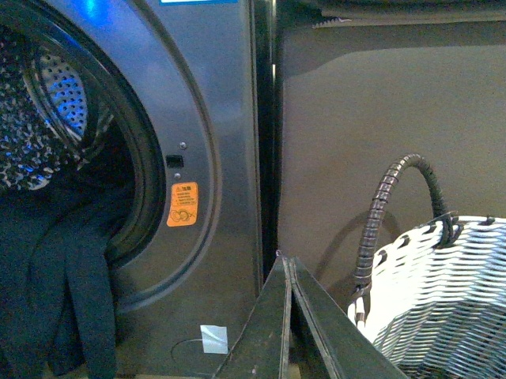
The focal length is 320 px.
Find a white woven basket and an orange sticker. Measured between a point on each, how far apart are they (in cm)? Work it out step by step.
White woven basket: at (443, 293), depth: about 36.0 cm
Orange sticker: at (183, 204), depth: about 37.3 cm
Gap across the image: about 31.9 cm
Depth gap = 37.3 - 36.0 = 1.3 cm
Straight-line distance = sqrt(gap across the image^2 + depth gap^2) = sqrt(31.9^2 + 1.3^2) = 31.9 cm
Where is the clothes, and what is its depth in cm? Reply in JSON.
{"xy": [72, 285], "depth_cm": 43.2}
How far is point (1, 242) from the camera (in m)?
0.428
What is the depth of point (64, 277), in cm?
43.4
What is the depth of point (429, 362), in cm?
44.7
